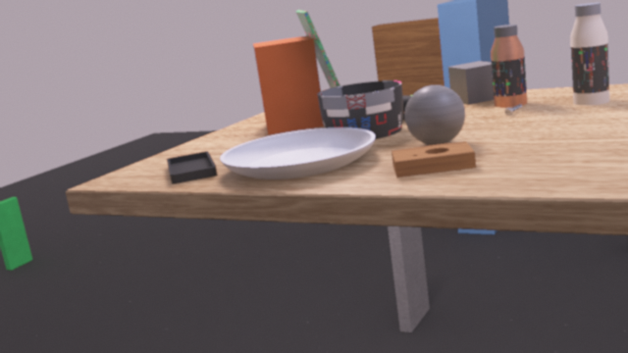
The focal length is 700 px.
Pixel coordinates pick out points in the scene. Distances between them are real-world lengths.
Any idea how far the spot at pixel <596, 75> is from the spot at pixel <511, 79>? Approx. 10.6 centimeters.
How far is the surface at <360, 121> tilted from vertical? Approx. 6°.
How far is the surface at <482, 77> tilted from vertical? Approx. 0°.
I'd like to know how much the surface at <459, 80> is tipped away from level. Approx. 90°.
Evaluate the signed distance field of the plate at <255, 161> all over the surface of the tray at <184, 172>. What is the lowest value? Approx. 1.0 centimeters.
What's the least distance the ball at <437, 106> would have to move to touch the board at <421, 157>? Approx. 3.9 centimeters.
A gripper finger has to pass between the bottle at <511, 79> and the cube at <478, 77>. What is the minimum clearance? Approx. 3.0 centimeters.
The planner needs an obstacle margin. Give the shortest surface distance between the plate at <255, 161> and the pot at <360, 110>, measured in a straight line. Approx. 0.7 centimeters.
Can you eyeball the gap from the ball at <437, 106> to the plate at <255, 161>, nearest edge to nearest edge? Approx. 3.7 centimeters.
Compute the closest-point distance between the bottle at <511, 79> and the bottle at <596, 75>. Approx. 6.1 centimeters.
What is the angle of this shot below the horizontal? Approx. 14°.
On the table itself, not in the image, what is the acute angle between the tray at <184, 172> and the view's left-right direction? Approx. 76°.
